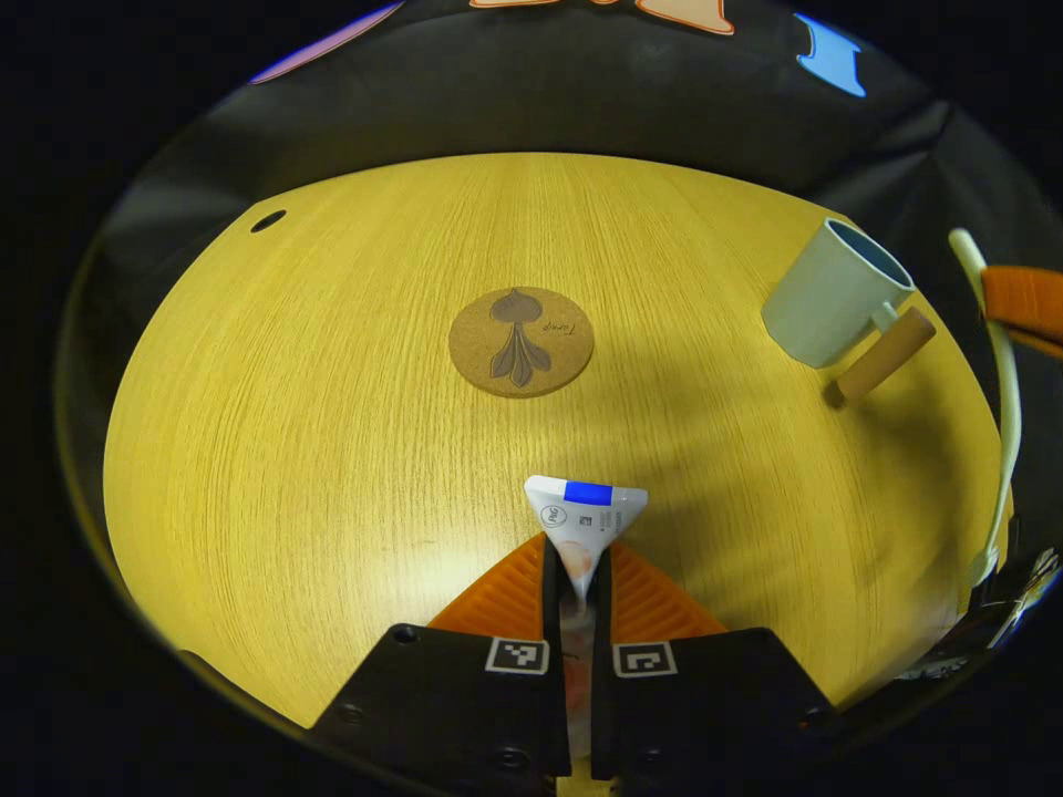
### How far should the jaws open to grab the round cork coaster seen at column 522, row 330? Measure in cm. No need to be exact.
8cm

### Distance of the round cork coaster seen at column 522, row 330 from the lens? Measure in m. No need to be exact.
0.20m

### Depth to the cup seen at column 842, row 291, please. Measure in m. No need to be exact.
0.16m

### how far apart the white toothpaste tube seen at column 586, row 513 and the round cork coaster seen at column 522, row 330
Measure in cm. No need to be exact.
13cm

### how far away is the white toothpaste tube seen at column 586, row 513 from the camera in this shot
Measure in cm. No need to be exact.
12cm

